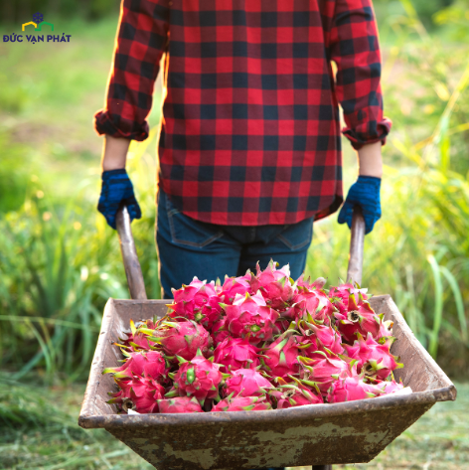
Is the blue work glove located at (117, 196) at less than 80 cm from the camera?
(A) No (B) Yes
(A) No
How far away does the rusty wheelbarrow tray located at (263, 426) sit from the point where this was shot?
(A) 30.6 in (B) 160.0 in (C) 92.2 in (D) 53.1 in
(D) 53.1 in
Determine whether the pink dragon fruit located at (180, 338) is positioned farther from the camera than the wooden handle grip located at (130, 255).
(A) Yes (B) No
(B) No
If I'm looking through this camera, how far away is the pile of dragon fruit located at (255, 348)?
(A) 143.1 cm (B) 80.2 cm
(A) 143.1 cm
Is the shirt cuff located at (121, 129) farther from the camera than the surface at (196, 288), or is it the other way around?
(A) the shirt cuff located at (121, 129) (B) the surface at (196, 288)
(A) the shirt cuff located at (121, 129)
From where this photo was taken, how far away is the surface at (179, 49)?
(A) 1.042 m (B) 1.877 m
(B) 1.877 m
